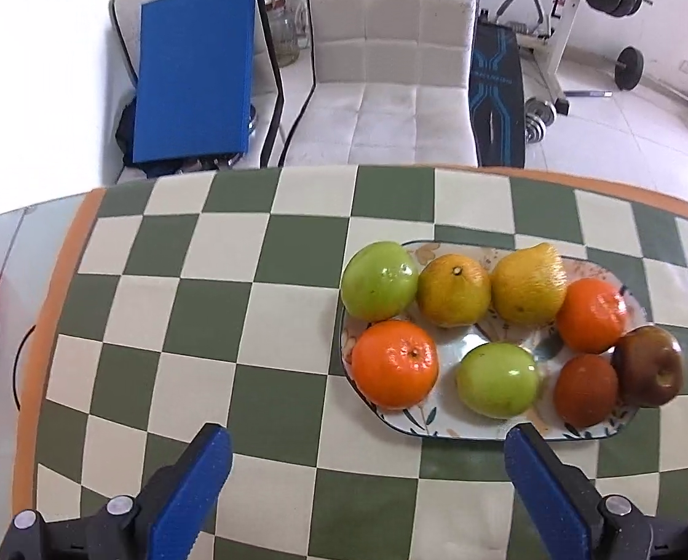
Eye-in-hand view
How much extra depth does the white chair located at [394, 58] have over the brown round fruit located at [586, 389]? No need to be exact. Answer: 24 inches
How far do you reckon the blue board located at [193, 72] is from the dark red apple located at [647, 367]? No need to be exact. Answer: 36 inches
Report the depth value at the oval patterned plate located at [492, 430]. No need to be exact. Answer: 9 inches
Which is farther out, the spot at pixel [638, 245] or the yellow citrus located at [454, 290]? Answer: the spot at pixel [638, 245]
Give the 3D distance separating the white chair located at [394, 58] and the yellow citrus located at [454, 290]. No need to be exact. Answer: 32 inches
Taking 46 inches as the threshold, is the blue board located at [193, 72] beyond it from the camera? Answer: no
